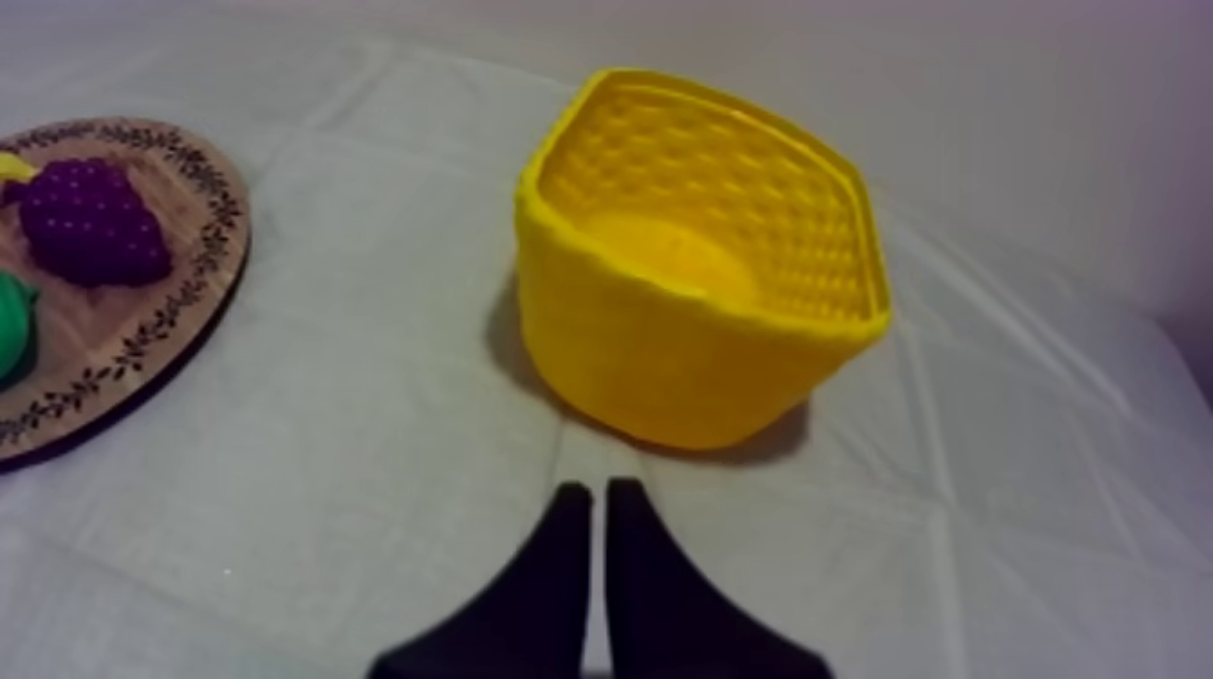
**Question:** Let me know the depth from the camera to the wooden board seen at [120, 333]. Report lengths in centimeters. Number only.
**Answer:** 28.5

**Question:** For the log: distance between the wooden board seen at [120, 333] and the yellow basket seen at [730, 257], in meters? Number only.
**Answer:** 0.380

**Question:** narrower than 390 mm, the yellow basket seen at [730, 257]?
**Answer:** yes

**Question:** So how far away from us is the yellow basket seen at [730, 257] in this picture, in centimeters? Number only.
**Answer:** 47.5

